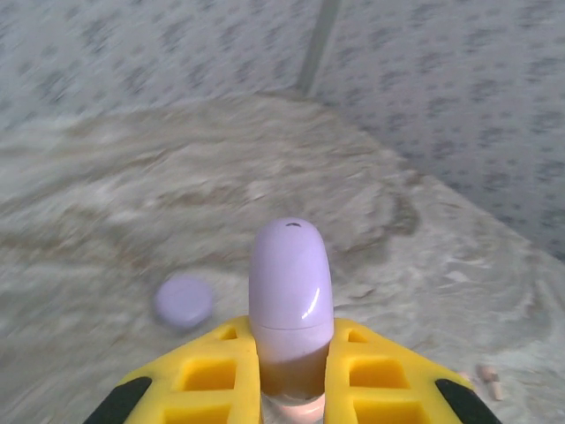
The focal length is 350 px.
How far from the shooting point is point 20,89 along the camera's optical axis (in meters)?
0.41

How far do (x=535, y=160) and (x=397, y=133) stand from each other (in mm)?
253

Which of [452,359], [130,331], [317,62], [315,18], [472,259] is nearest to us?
[130,331]

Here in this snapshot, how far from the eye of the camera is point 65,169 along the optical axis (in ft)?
1.29

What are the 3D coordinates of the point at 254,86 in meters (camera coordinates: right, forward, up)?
(-0.055, 0.726, 0.264)

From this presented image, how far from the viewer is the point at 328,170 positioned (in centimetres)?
56.4

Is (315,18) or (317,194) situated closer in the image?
(317,194)

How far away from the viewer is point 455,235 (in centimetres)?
53.6

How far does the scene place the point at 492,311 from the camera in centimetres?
43.2

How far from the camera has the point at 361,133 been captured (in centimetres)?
70.8

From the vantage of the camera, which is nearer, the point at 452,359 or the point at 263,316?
the point at 263,316

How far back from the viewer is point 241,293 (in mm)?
341

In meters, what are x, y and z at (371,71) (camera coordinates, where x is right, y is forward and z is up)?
(0.194, 0.738, 0.300)

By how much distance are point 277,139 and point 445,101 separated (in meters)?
0.34

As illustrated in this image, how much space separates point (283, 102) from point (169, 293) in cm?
51.9

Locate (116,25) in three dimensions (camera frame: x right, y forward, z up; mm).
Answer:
(-214, 446, 243)

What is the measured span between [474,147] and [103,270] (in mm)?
649

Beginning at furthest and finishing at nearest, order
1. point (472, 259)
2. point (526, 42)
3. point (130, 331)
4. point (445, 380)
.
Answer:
1. point (526, 42)
2. point (472, 259)
3. point (130, 331)
4. point (445, 380)

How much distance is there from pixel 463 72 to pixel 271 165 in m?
0.40

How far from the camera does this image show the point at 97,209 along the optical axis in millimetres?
363

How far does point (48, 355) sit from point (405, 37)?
0.74m

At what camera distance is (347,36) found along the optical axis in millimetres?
747

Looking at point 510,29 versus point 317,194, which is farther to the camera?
point 510,29
